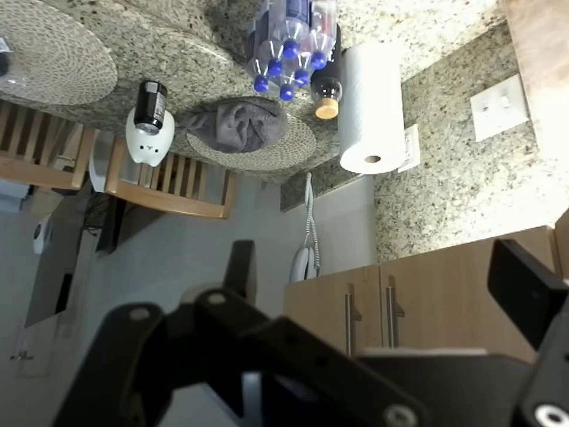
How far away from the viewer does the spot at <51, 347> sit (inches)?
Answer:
139.9 in
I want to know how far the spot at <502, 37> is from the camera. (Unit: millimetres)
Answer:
966 mm
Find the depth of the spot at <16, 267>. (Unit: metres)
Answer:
3.772 m
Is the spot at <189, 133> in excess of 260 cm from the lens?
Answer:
no
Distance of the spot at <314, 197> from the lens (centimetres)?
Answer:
145.1 cm
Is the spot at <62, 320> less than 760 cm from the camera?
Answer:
yes
